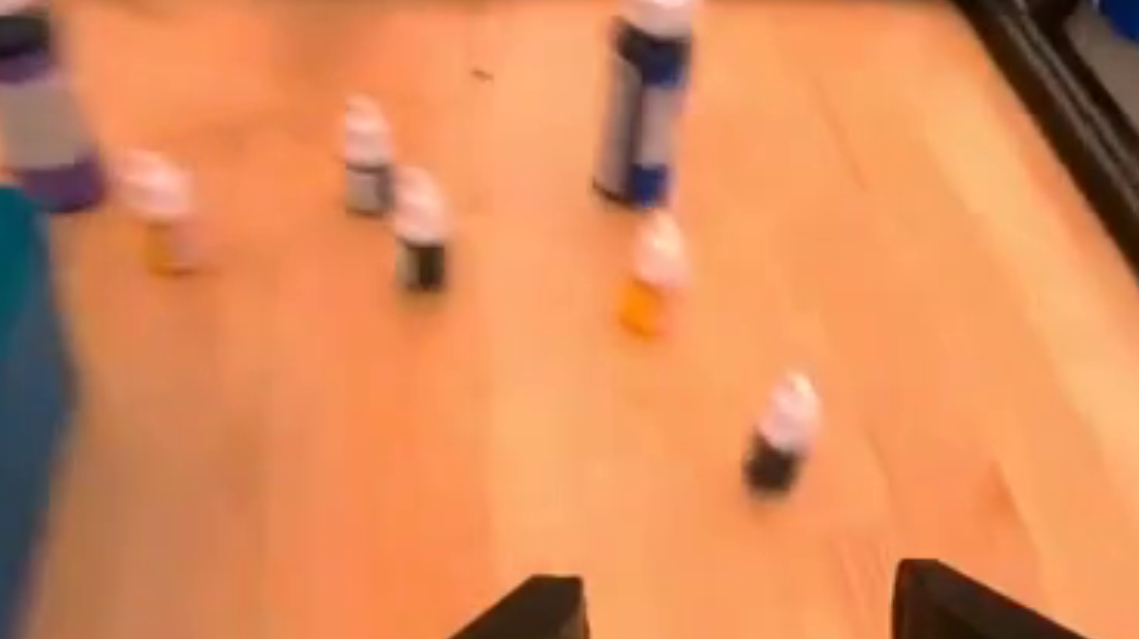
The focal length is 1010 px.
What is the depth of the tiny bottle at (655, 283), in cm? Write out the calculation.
Actual span ≈ 4.5 cm
Opposite edges: (642, 335), (672, 222)
Apparent span = √((672 - 642)² + (335 - 222)²) = 117 px
Distance from the camera = focal length · actual span / apparent span = 1010 · 4.5 / 117 = 38.8 cm
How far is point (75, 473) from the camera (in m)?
0.320
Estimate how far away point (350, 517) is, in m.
0.324
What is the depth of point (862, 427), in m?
0.377
